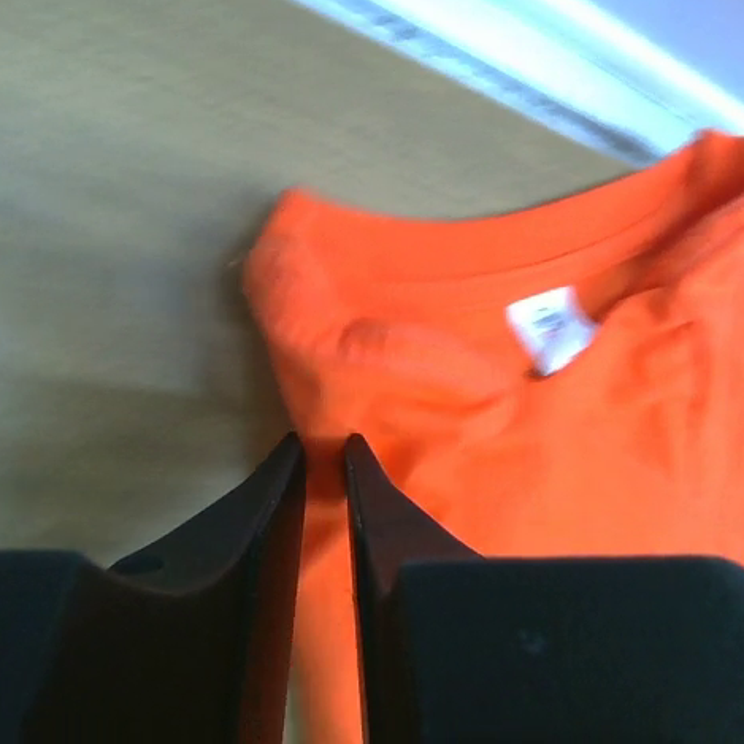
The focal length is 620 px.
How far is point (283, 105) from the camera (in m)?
0.161
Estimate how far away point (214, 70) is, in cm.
15.2
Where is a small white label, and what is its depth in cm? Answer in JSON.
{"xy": [551, 322], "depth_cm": 20.4}
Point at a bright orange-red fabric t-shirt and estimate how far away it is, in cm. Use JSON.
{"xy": [627, 451], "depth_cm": 22.5}
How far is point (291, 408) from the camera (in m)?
0.161
